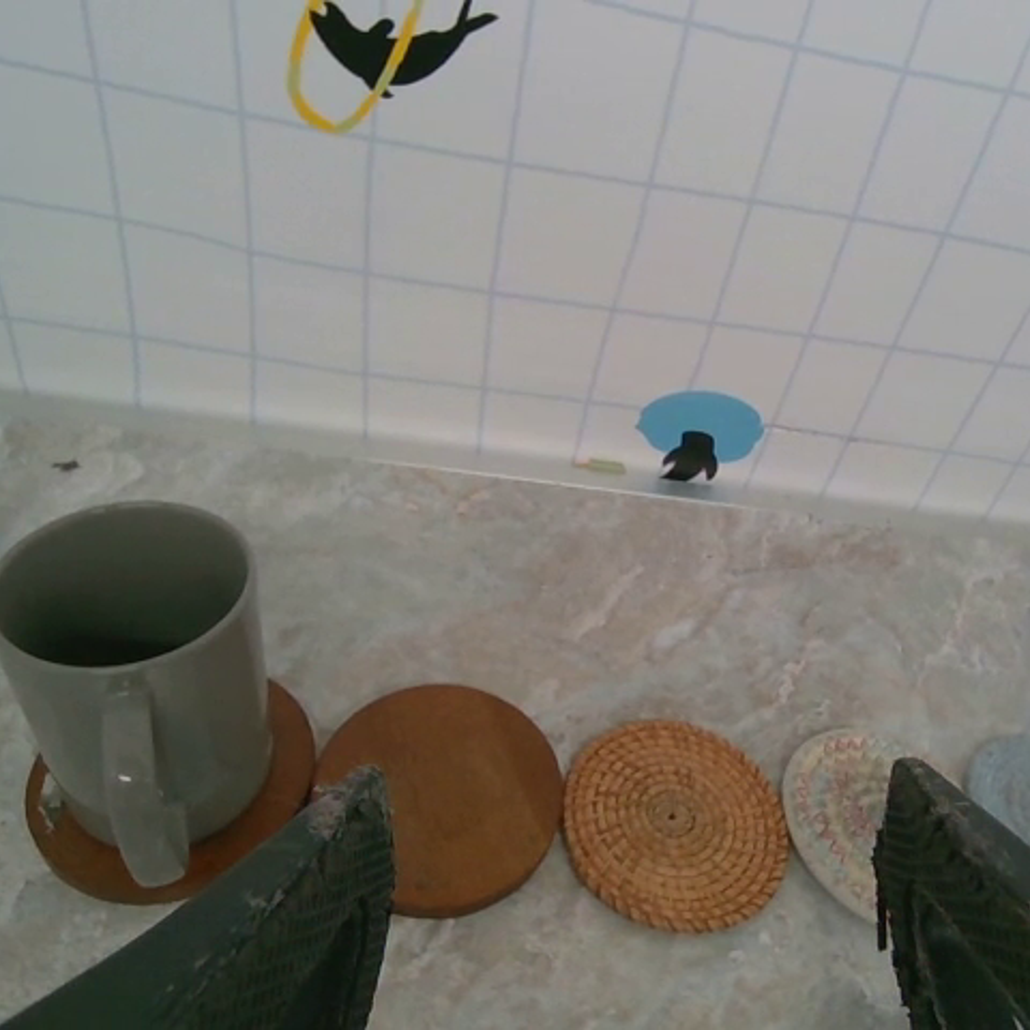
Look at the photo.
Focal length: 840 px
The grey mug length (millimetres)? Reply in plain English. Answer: A ruler laid along the grey mug would read about 133 millimeters.
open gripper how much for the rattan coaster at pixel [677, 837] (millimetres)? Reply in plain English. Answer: Side to side, the width of the rattan coaster at pixel [677, 837] is about 104 millimeters.
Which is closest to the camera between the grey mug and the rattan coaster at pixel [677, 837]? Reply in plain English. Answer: Of the grey mug and the rattan coaster at pixel [677, 837], the camera is closer to the grey mug.
